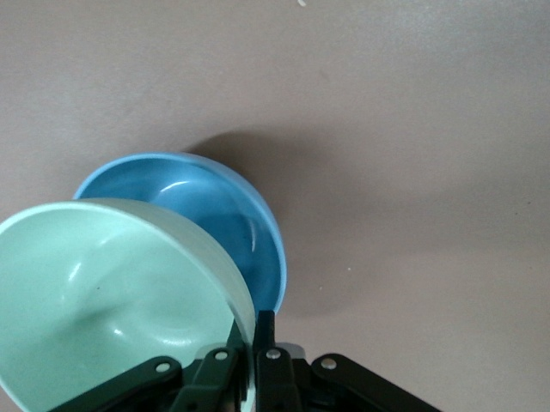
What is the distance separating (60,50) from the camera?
211mm

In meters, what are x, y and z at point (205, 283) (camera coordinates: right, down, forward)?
(-0.040, 0.043, 0.187)

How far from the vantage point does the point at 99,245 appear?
17.5cm

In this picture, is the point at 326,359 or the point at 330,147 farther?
the point at 330,147

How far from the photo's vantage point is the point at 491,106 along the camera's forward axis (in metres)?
0.18

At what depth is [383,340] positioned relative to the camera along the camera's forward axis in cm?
25.1

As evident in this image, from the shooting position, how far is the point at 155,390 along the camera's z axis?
10.2 cm

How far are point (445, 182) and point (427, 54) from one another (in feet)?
0.24

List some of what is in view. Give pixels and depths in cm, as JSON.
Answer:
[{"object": "green bowl", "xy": [103, 292], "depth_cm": 18.5}, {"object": "blue bowl", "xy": [226, 215], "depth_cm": 22.1}]

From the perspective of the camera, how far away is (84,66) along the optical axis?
0.21 m

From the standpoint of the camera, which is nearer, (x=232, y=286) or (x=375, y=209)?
(x=232, y=286)

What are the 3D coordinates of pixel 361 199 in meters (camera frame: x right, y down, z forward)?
(0.054, -0.005, 0.215)

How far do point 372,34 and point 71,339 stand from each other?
0.758ft

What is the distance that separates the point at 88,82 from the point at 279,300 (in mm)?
188

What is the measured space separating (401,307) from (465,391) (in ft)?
0.30

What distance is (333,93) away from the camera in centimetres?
19.5

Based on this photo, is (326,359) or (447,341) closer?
(326,359)

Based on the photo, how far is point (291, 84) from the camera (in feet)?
0.64
